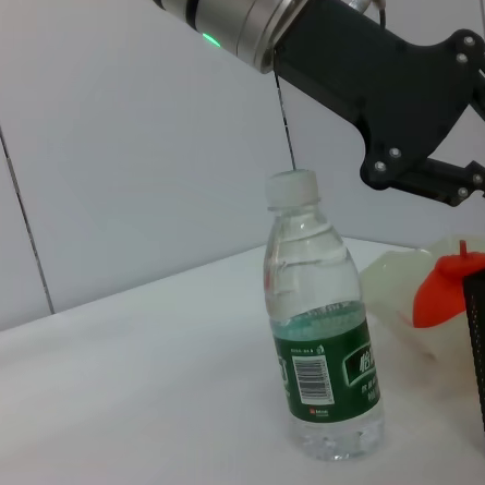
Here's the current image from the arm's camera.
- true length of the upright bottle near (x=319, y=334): 18 cm
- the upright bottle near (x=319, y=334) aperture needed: 6 cm
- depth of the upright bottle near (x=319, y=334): 39 cm
